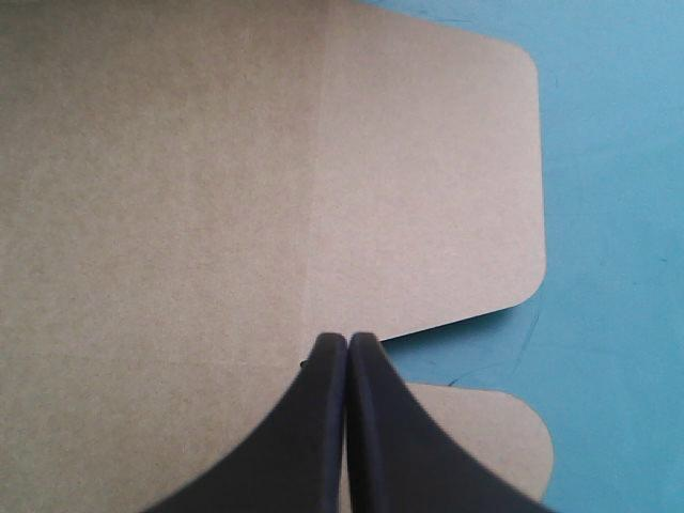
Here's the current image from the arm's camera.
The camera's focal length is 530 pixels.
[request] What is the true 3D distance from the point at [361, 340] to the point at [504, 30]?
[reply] Approximately 24.3 centimeters.
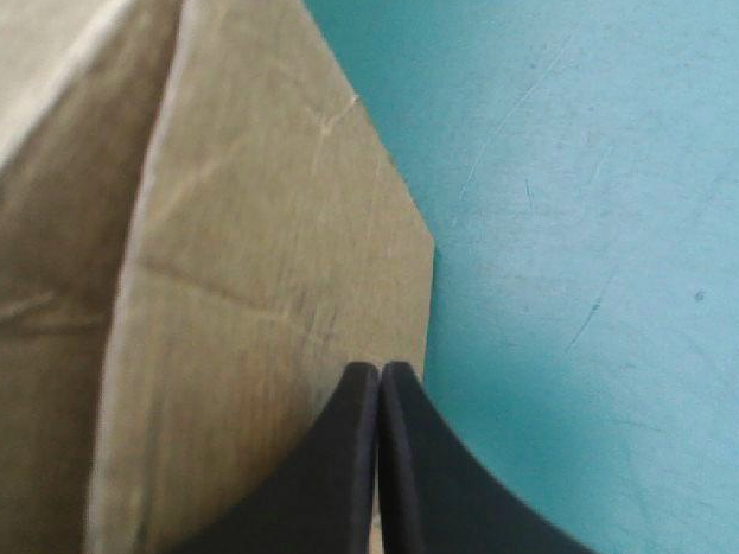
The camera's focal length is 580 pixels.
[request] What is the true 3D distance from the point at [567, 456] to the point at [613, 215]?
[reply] Approximately 9.6 centimeters.
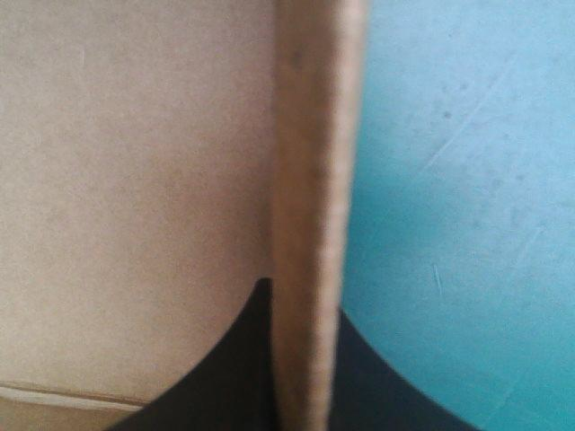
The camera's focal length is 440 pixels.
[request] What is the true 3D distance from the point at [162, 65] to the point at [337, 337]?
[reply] Approximately 10.1 centimeters.
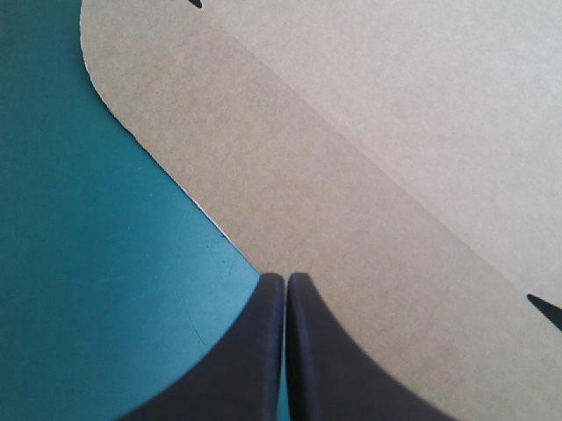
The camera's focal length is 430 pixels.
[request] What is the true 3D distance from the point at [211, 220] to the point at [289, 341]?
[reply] Approximately 19.0 centimeters.
